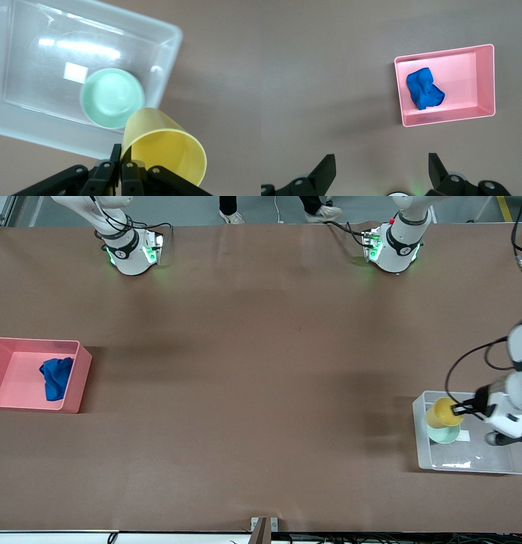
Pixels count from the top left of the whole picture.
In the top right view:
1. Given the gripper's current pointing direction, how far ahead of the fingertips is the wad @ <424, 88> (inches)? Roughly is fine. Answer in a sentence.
The gripper's remaining advance to be level with the wad @ <424, 88> is 16 inches.
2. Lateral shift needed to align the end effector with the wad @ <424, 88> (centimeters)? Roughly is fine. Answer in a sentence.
The lateral move that lines the hand up with the wad @ <424, 88> is 13 centimeters right.
